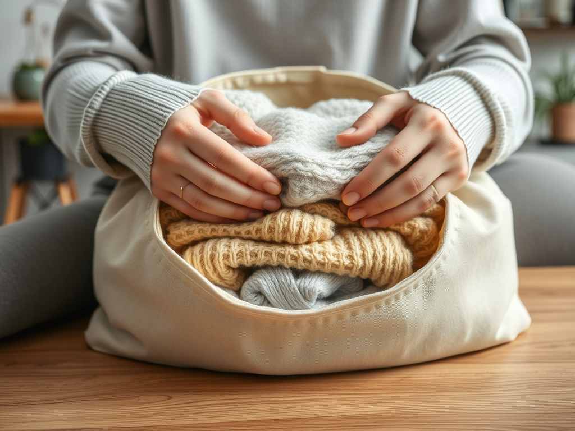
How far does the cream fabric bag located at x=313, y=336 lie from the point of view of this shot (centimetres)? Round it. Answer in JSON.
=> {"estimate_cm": 76}
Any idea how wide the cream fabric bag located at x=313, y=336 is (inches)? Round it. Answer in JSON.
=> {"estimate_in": 17}
